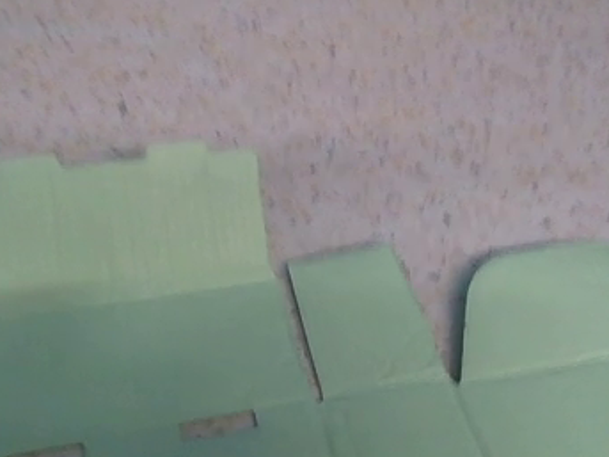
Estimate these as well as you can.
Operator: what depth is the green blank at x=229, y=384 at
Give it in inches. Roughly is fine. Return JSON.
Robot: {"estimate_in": 8}
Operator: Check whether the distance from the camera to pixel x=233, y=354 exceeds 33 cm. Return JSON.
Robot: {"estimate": false}
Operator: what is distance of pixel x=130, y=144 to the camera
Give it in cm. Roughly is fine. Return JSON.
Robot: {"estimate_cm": 25}
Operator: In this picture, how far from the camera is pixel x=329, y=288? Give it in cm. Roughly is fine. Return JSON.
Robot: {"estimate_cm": 22}
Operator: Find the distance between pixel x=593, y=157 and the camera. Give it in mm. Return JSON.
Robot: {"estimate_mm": 274}
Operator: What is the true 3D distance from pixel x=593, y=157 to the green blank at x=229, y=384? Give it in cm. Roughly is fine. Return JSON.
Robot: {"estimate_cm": 17}
